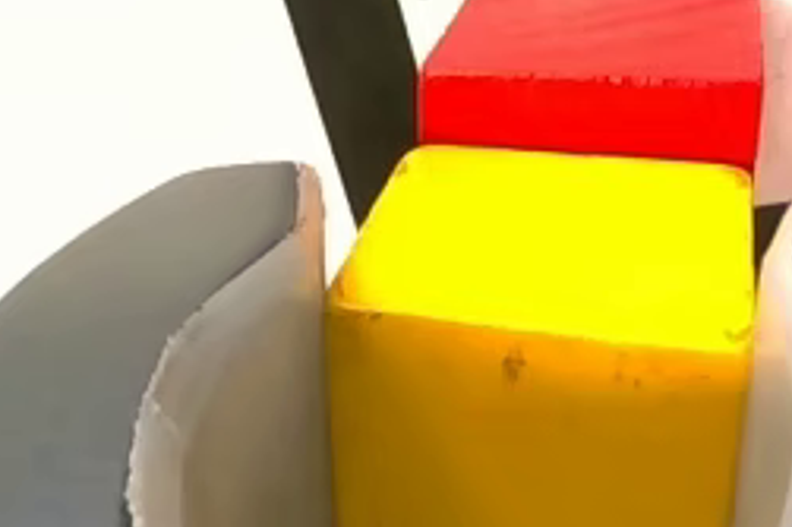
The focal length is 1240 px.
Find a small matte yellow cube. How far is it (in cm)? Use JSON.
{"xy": [537, 313], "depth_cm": 10.9}
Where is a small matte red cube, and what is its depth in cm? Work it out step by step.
Position in the image: (642, 71)
Edge pixels: (432, 52), (762, 81)
Apparent size = √((762 - 432)² + (81 - 52)²) = 331 px
Real size ≈ 3.8 cm
Depth = focal length × real size / apparent size = 1240 × 3.8 / 331 = 14.2 cm
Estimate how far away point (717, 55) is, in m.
0.141
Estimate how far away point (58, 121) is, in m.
0.215
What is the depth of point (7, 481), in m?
0.082
